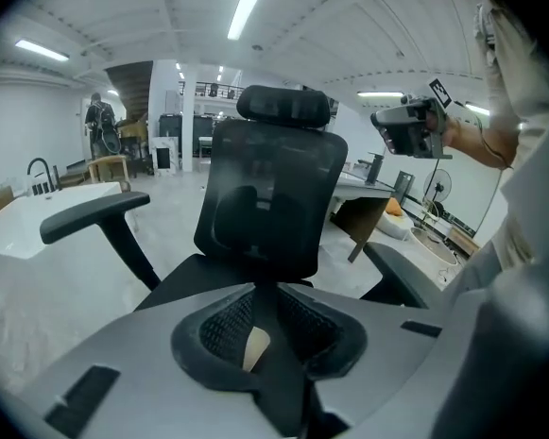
Distance, the spot at (283, 193) to the spot at (365, 229) in centimetres? 98.1 centimetres or so.
Work out which of the spot at (336, 207) and the spot at (283, 193) is closer to the camera. The spot at (283, 193) is nearer.
Need depth of the spot at (139, 231) from the camera. [centimetres] The spot at (139, 231) sits about 107.4 centimetres away.
Is it more than 200 centimetres from the camera to the spot at (365, 229)? (Y/N) N
Is the spot at (144, 164) nearer to the point the photo was taken from than the spot at (255, 145)? (Y/N) N
I'm checking: the spot at (187, 219) further than 300 centimetres from the camera? (Y/N) N
